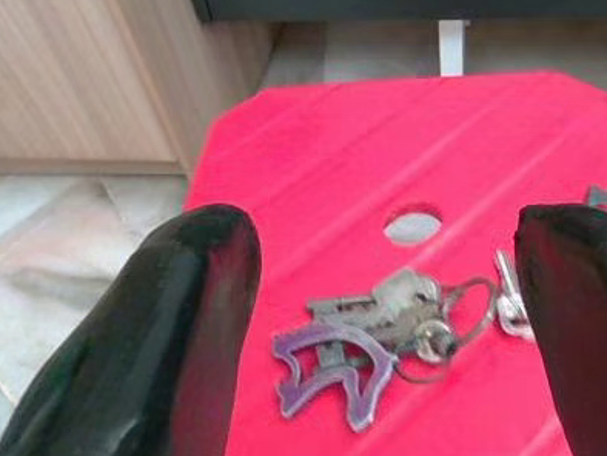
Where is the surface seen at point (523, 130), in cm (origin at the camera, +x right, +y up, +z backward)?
(12.9, 5.7, -35.5)

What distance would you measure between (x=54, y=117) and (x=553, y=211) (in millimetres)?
938

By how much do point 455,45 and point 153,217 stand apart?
0.548 m

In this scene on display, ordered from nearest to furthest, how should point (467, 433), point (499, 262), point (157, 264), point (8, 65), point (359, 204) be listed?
point (157, 264) → point (467, 433) → point (499, 262) → point (359, 204) → point (8, 65)

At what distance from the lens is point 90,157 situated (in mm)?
979

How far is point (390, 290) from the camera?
28.0cm

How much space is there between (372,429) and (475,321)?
0.066 meters

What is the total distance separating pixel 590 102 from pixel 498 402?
0.210 meters

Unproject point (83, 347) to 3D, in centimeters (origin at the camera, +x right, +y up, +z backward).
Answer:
(-2.2, -1.2, -6.4)

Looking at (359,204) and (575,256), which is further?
(359,204)

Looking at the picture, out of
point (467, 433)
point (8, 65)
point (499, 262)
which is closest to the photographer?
point (467, 433)

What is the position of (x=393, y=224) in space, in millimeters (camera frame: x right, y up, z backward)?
(48, 2, -327)

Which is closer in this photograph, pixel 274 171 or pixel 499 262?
pixel 499 262

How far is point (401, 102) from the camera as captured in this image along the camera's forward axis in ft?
1.282

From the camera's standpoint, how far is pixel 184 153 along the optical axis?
923 millimetres

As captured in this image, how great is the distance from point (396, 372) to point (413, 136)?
16.0cm

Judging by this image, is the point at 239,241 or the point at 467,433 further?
the point at 467,433

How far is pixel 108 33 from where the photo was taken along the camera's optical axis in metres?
0.786

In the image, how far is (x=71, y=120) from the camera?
92.4cm

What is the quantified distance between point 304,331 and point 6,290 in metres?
0.810

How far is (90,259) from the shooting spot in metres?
0.966

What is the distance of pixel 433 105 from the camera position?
384 mm

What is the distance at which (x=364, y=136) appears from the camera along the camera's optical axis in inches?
14.75
